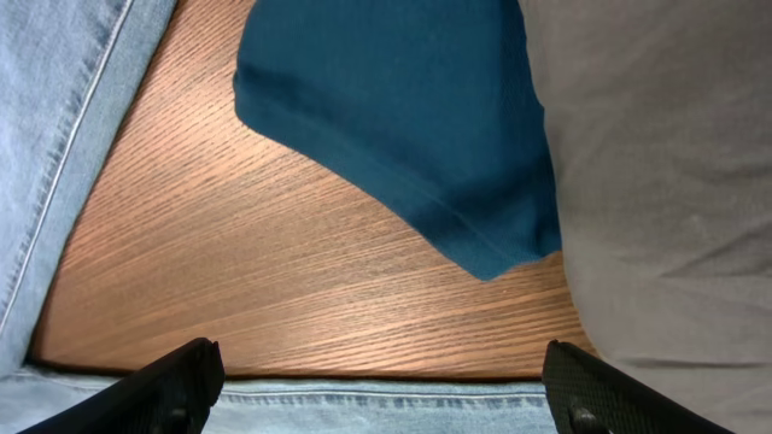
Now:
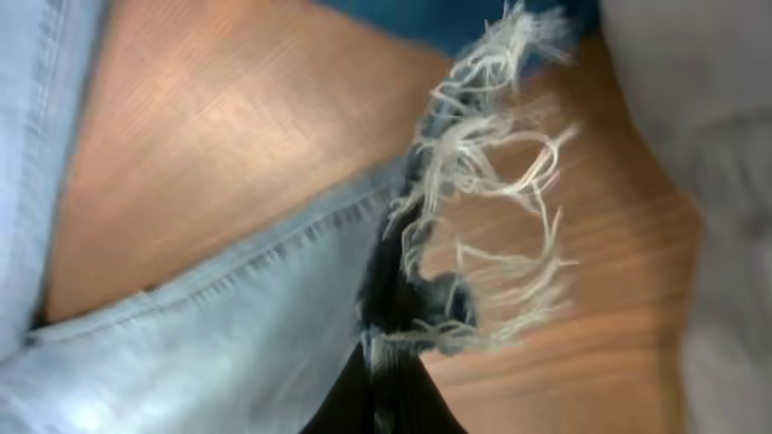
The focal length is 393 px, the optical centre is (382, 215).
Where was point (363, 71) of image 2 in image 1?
[368, 226]
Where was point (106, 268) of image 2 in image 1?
[97, 326]
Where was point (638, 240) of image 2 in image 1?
hidden
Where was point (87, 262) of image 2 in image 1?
[78, 317]
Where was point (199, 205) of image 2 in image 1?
[201, 294]
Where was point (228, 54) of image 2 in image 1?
[248, 187]
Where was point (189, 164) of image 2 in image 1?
[197, 261]
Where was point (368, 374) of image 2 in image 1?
on the gripper
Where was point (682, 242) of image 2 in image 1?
hidden
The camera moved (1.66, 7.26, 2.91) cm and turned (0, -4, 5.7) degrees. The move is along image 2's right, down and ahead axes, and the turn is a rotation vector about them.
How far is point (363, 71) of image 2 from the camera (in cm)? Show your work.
In image 1: (368, 226)
Lens distortion: small
Corrected for the turn = (368, 226) rotated by (0, 4, -5.7) degrees = (397, 226)
Shift in y = 226 - 71 = 155 px
Pixels from centre = 226 - 215 = 11 px
Depth = (focal length * move down - pixels from centre * move ahead) / shift = (393 * 7.26 - 11 * 2.91) / 155 = (2853.18 - 32.01) / 155 = 2821.17 / 155 = 18.2 cm
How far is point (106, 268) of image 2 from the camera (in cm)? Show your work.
In image 1: (97, 326)
Lens distortion: small
Corrected for the turn = (97, 326) rotated by (0, 4, -5.7) degrees = (148, 346)
Shift in y = 346 - 268 = 78 px
Pixels from centre = 346 - 215 = 131 px
Depth = (focal length * move down - pixels from centre * move ahead) / shift = (393 * 7.26 - 131 * 2.91) / 78 = (2853.18 - 381.21) / 78 = 2471.97 / 78 = 31.7 cm
